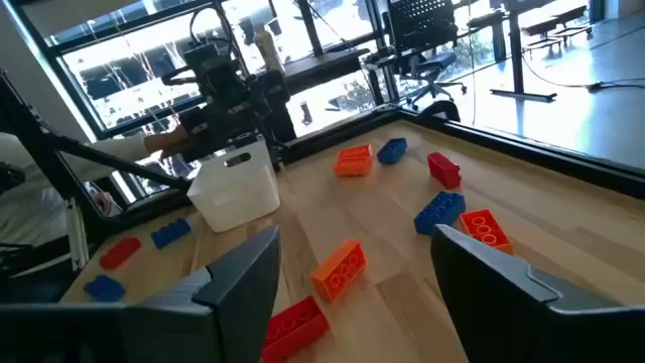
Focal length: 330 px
- If a depth image from this camera shows near things brighter, would the orange block at (337,272) appear brighter than the red block at (128,245)?
[A] yes
[B] no
- A
- If a horizontal line swept up the image from its bottom edge, which would it touch first, the orange block at (337,272) or the blue block at (441,212)?
[A] the blue block
[B] the orange block
- B
- A point one quarter of the way from the blue block at (441,212) toward the orange block at (337,272) lies on which side of the blue block at (441,212), left or right?
[A] right
[B] left
- B
- Which way, left or right in the image, would the red block at (128,245) be shoved if the blue block at (441,212) were pushed straight into it?
[A] right
[B] left
- B
- If the picture were reflected across its vertical centre line, is the red block at (128,245) then to the right or left of the orange block at (337,272)?
[A] right
[B] left
- A
